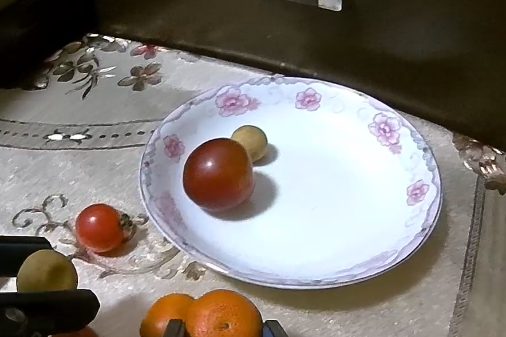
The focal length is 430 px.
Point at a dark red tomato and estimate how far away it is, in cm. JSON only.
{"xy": [219, 182], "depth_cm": 22.9}
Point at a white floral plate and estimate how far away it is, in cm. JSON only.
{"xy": [343, 202], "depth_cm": 25.2}
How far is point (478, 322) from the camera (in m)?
0.200
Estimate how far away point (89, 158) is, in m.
0.299
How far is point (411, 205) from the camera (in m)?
0.231
